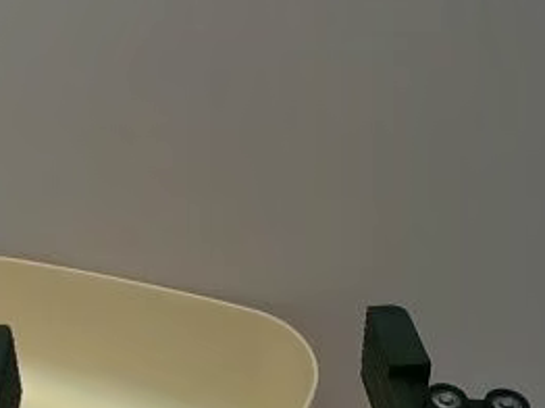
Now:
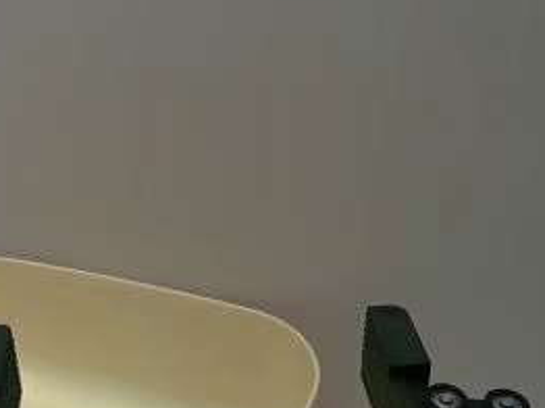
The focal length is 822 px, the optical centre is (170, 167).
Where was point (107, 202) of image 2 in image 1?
[106, 202]
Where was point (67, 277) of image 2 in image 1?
[66, 277]
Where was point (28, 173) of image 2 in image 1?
[27, 173]
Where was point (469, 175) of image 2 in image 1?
[468, 175]
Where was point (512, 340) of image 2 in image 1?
[511, 339]
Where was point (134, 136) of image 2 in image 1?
[133, 135]
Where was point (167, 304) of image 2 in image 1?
[166, 304]
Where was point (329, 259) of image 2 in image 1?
[329, 258]
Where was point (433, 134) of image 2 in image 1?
[433, 133]
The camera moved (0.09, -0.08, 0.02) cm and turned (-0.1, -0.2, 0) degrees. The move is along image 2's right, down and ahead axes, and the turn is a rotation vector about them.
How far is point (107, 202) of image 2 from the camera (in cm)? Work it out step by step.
Same point in image 1: (106, 202)
Lens distortion: small
Without the rotation = (106, 202) rotated by (0.1, 0.2, 0) degrees = (109, 201)
Parallax in x = 109 - 107 = 2 px, too small to triangulate
Estimated depth: about 42.7 cm
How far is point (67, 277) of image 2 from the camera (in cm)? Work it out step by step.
Same point in image 1: (66, 277)
Lens distortion: small
Without the rotation = (66, 277) rotated by (0.1, 0.2, 0) degrees = (69, 275)
Parallax in x = 69 - 67 = 2 px, too small to triangulate
Estimated depth: about 45.4 cm
